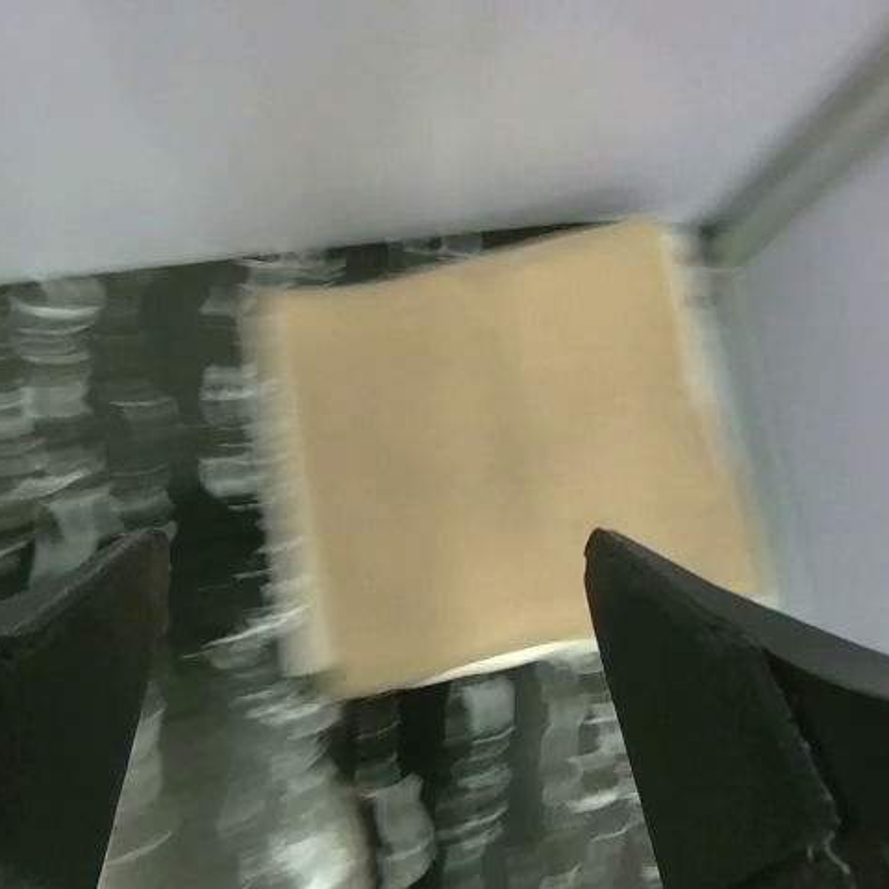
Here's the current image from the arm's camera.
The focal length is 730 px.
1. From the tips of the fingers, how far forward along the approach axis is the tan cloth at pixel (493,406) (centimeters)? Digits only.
20.1
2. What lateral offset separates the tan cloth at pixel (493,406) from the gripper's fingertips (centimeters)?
6.4 to the right
